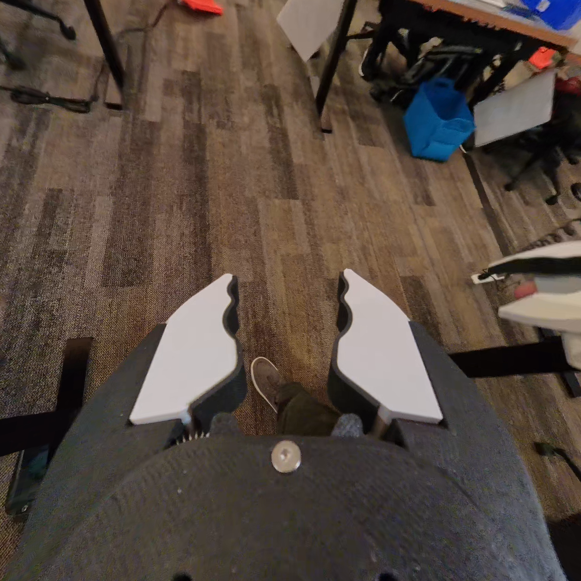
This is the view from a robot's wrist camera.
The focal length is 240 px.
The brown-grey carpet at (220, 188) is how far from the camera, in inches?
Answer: 51.6 inches
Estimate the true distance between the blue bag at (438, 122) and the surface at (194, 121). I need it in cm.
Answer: 152.3 centimeters
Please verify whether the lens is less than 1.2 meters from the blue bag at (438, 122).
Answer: nope
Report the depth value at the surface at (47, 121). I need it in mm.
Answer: 1224 millimeters
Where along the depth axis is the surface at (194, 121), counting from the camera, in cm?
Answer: 143.9 centimeters
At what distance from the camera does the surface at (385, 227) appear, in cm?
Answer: 147.9 centimeters
